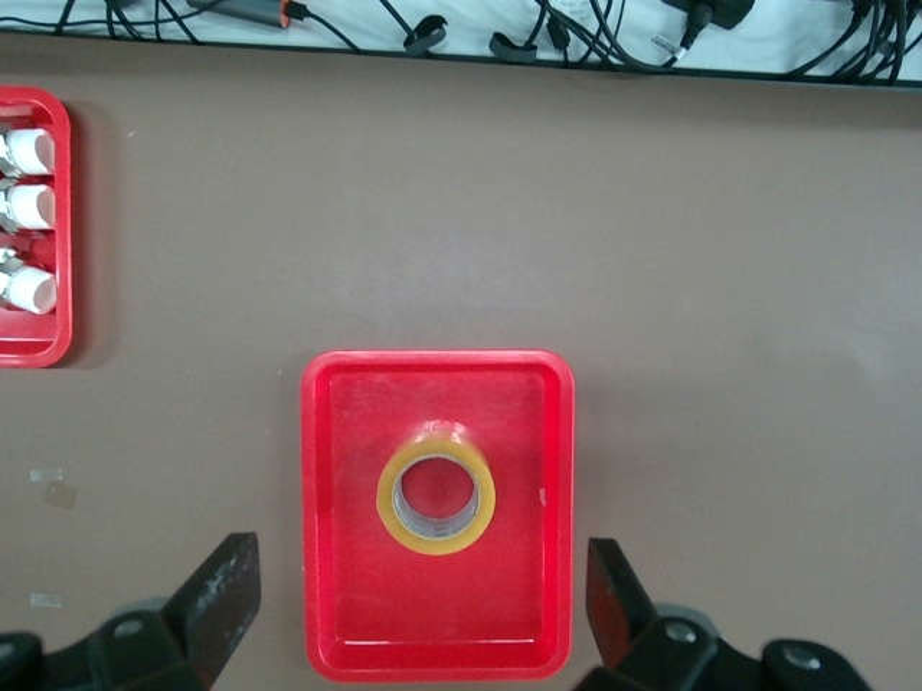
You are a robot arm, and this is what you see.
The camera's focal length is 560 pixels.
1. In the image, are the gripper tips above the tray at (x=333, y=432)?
No.
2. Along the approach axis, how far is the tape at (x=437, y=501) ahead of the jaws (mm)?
Approx. 398 millimeters.
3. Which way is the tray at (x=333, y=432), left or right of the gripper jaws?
Left.
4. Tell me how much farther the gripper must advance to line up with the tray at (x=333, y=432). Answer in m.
Approx. 0.402 meters.
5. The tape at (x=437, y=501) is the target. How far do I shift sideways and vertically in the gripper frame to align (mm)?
Left by 14 millimeters and down by 146 millimeters.
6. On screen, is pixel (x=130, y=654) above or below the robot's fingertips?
Below.
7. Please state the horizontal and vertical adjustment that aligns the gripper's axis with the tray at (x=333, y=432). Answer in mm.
Left by 120 millimeters and down by 74 millimeters.
